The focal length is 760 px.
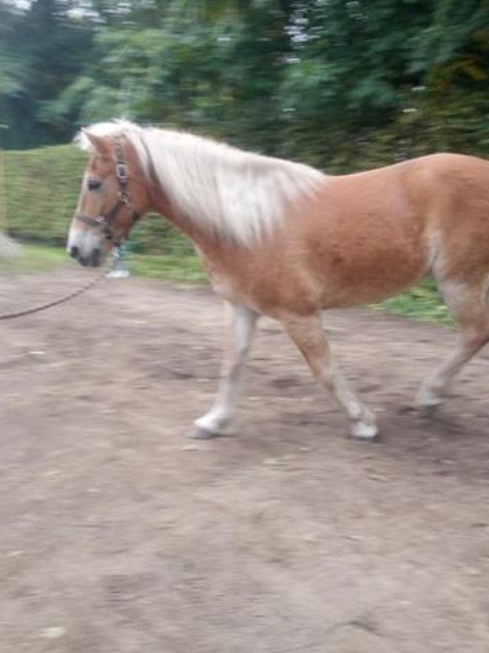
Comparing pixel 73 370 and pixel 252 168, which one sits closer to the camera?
pixel 252 168

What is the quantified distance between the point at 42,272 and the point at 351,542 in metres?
9.44

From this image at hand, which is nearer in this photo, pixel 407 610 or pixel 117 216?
pixel 407 610

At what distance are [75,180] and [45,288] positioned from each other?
215 inches

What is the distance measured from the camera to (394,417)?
15.5ft

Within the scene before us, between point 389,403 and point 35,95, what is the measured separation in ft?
68.2

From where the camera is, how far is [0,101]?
22.7m

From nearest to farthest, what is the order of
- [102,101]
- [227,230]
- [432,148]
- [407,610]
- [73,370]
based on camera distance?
1. [407,610]
2. [227,230]
3. [73,370]
4. [432,148]
5. [102,101]

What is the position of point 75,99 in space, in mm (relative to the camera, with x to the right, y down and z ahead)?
(-4585, -6159, 20413)

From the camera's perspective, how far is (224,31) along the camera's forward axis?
437 inches

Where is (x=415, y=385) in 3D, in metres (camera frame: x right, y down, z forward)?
(1.23, 0.42, 5.45)

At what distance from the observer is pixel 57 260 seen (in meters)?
13.2

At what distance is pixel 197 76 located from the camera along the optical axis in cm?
1192

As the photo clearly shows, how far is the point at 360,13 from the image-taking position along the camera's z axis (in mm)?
10187

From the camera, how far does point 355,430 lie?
4.29 meters

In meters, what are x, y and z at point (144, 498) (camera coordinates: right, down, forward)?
(-0.47, 0.80, 3.57)

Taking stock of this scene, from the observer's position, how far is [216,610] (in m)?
2.71

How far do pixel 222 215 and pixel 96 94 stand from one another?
1060 cm

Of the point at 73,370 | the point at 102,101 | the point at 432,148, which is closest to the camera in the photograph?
the point at 73,370

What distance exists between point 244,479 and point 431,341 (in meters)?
3.68

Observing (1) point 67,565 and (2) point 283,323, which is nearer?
(1) point 67,565

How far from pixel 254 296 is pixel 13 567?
1.85 m

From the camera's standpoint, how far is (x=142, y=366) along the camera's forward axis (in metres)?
5.94
